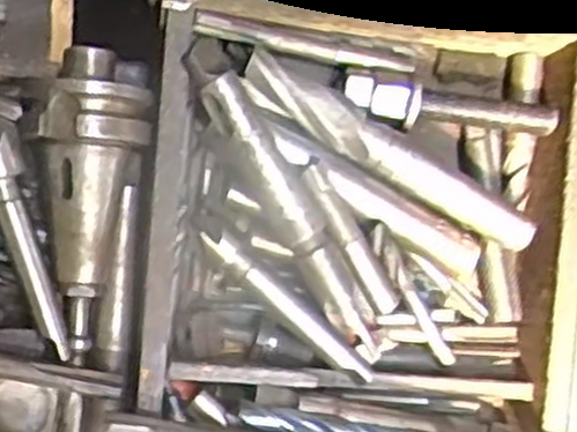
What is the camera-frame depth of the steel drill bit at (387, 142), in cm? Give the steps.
Edge pixels: (248, 64), (525, 246)
Real span across the view ≈ 16.6 cm
Apparent span = √((525 - 248)² + (246 - 64)²) = 331 px
Focal length ≈ 900 px
Distance = focal length · real span / apparent span = 900 · 16.6 / 331 = 45.1 cm
